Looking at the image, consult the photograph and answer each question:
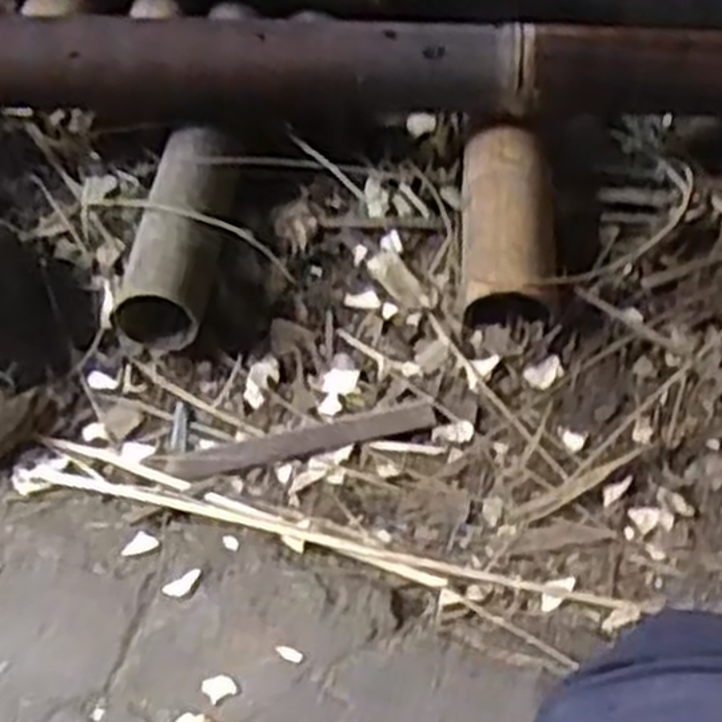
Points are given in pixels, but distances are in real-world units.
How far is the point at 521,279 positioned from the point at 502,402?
3.75 inches

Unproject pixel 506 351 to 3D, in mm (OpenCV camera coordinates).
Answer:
(115, -7, 819)

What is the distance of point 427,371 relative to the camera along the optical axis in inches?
32.51

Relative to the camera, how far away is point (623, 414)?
798 mm

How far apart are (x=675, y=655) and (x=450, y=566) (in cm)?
20.7

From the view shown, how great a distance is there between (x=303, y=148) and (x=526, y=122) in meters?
0.19

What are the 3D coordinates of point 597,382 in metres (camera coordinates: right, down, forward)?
(0.186, 0.017, 0.812)

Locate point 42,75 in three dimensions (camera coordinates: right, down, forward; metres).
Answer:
(-0.240, -0.217, 0.860)

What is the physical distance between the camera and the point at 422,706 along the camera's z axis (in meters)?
0.65

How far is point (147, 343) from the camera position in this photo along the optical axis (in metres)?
0.84

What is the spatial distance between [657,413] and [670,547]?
0.379ft

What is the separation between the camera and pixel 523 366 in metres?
0.81

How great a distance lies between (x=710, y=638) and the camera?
1.793ft

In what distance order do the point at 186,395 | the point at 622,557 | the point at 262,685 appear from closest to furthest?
the point at 262,685, the point at 622,557, the point at 186,395

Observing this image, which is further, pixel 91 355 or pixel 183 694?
pixel 91 355

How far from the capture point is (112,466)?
795 mm

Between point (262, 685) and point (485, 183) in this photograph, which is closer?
point (262, 685)

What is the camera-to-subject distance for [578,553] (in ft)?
2.41

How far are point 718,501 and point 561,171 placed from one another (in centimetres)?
33.1

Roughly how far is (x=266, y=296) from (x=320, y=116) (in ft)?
0.50

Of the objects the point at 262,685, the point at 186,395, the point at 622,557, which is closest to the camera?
the point at 262,685

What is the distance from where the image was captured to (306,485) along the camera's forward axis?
0.78 metres

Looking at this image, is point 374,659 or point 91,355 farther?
point 91,355
